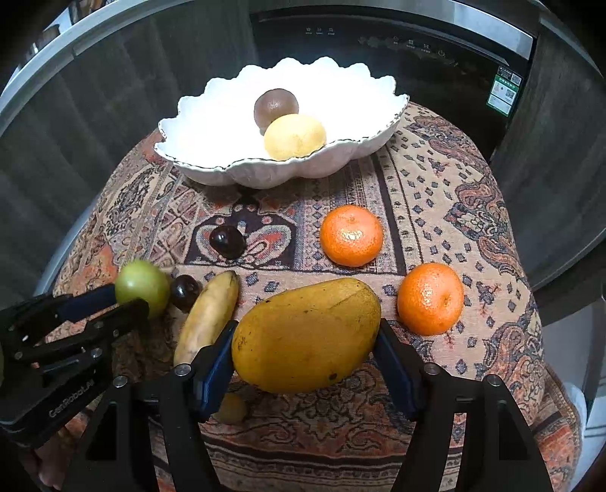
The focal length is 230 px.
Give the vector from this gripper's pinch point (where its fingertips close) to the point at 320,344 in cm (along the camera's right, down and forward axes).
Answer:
(0.5, -0.3, -4.0)

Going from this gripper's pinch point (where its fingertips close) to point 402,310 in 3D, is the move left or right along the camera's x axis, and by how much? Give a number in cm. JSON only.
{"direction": "right", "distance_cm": 5.9}

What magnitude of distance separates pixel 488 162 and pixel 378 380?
1.472ft

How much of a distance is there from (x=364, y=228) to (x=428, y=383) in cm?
10.9

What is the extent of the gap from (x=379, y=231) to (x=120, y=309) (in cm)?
18.3

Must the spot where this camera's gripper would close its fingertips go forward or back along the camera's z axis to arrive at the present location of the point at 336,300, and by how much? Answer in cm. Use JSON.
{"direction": "back", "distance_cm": 2.7}

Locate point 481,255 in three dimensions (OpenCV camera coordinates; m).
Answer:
(0.159, -0.005, 0.167)

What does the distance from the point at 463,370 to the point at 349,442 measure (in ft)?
0.312

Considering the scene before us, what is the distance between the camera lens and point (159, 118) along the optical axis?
15.24 inches

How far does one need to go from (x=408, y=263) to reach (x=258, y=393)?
147 millimetres

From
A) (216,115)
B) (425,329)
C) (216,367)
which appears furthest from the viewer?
(216,115)

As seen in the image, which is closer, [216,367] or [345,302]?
[216,367]

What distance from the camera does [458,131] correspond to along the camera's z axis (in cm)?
26.0

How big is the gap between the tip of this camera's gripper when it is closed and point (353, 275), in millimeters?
62

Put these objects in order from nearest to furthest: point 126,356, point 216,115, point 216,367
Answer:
point 216,367 < point 126,356 < point 216,115

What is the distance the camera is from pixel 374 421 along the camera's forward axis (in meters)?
0.123

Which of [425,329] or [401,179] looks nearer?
[425,329]

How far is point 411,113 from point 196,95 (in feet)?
1.612

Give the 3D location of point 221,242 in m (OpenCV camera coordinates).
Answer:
(-0.066, -0.014, 0.177)

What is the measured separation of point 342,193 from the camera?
0.701 feet

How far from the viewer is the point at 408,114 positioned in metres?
0.281

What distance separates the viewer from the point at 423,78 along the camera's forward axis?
0.931ft

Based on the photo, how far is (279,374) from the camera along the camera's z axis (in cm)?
8.5

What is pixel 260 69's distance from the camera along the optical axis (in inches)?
10.82

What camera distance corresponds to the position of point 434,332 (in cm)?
12.4

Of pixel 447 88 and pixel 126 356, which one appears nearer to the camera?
pixel 126 356

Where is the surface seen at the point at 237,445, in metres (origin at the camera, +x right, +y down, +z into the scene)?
(-0.047, 0.127, 0.118)
